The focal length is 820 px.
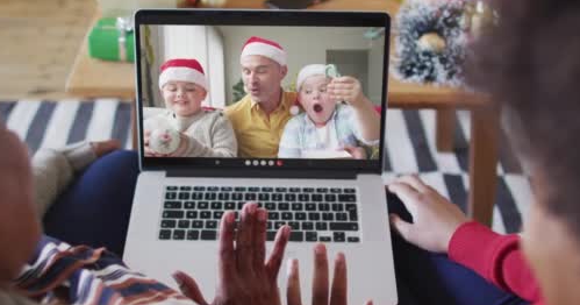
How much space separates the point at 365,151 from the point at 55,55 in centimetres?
179

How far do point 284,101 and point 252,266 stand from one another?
29 centimetres

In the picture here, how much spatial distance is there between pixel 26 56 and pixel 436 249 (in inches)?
78.3

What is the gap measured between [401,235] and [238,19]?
1.30 feet

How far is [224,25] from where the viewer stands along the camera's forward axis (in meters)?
1.21

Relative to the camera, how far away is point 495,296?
3.56 feet

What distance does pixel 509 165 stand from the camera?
72 centimetres

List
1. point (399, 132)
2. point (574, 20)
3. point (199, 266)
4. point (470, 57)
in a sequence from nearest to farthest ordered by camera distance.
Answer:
1. point (574, 20)
2. point (470, 57)
3. point (199, 266)
4. point (399, 132)

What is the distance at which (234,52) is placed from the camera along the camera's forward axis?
1221 mm

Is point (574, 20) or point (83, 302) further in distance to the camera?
point (83, 302)

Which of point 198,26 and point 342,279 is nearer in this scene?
point 342,279

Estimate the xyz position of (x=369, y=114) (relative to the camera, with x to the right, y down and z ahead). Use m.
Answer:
(0.12, -0.06, 1.23)

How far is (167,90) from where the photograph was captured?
4.00ft

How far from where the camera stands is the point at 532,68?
0.51 m

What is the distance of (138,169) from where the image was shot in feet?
4.30

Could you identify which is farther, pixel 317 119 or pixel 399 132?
pixel 399 132

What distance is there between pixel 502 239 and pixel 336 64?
1.14 feet

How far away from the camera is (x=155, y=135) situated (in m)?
1.25

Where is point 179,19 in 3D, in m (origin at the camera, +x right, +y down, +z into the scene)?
(-0.16, -0.19, 1.21)

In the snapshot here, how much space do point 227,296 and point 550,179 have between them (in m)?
0.59

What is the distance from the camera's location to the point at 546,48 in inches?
19.5

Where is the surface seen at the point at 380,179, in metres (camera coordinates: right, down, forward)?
(0.14, 0.04, 1.26)

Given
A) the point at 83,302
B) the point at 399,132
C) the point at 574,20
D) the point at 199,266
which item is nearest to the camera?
the point at 574,20
